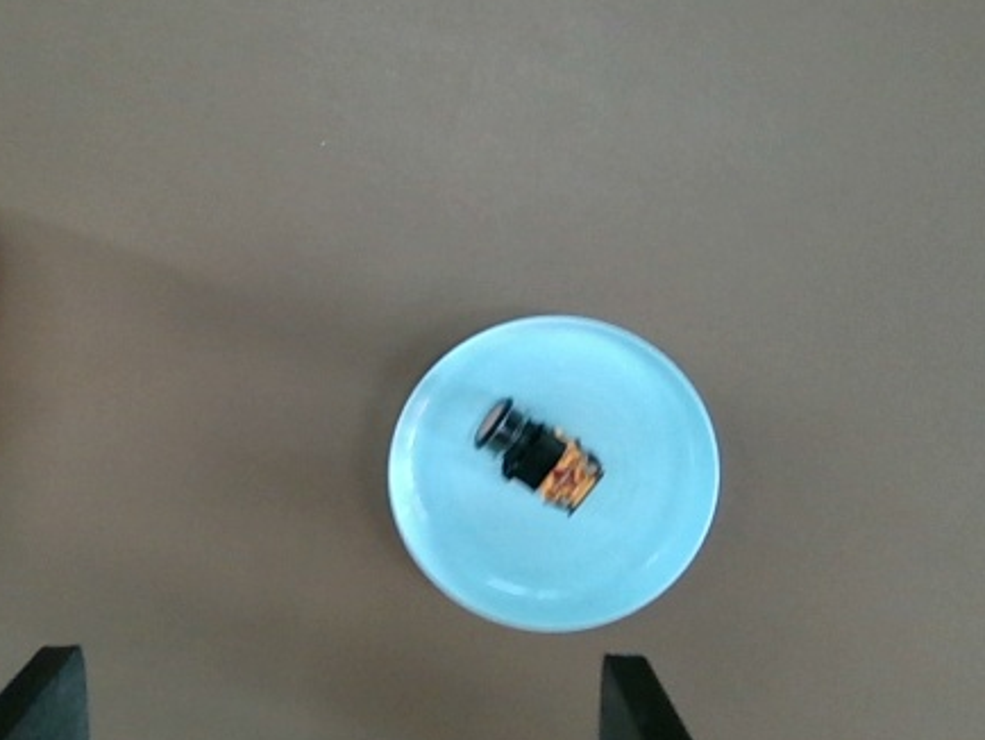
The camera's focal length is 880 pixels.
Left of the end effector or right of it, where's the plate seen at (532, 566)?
Right
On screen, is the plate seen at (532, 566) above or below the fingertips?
Above
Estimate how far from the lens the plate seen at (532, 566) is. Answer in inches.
20.3 inches
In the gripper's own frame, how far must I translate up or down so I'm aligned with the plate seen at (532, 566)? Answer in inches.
4.1 inches down
